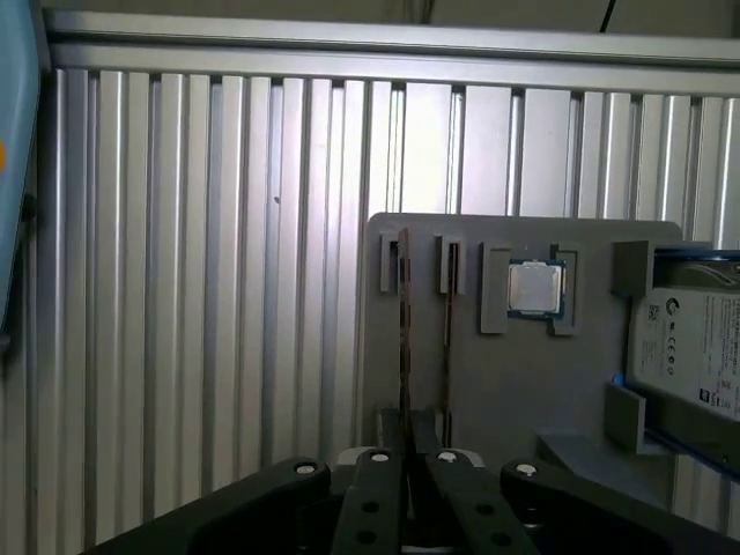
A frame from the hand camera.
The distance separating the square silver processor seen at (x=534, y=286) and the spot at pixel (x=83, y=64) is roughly 324 mm.
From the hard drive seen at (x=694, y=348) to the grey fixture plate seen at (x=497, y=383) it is 111 mm.
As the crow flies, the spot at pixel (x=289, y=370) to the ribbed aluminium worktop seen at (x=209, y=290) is 75 mm.
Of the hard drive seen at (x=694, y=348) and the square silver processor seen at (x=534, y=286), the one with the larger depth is the square silver processor.
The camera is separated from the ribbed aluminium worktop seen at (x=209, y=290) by 302 mm.
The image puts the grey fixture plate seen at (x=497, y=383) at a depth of 298 mm.
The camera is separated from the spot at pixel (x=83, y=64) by 294 mm.
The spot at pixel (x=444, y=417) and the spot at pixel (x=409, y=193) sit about 146 mm from each other.
